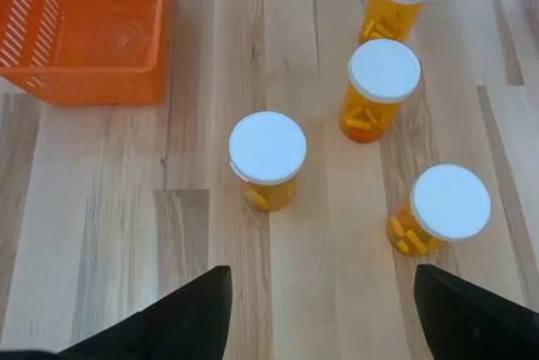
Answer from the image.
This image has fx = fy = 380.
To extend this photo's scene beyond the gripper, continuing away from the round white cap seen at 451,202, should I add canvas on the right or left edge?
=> Left.
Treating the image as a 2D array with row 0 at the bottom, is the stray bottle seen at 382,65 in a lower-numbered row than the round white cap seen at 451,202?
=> No.
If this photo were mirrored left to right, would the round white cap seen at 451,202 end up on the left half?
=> Yes.
